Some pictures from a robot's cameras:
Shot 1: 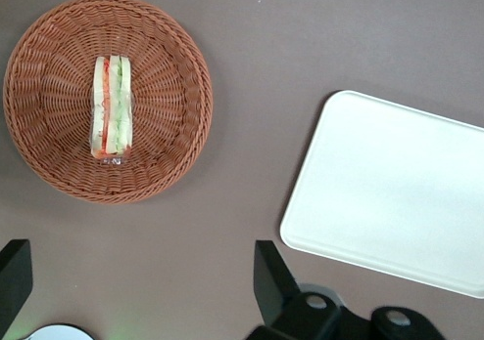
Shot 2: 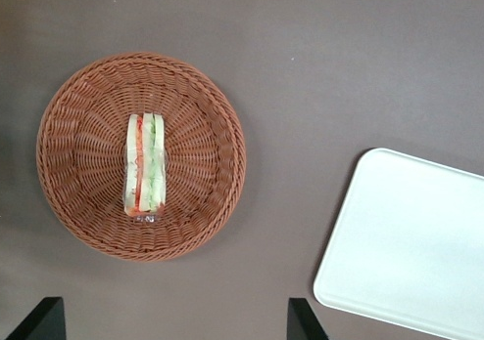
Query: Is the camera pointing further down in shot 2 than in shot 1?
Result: no
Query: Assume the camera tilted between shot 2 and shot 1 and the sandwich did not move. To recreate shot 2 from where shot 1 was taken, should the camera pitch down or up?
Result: up
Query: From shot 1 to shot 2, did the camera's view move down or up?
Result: up
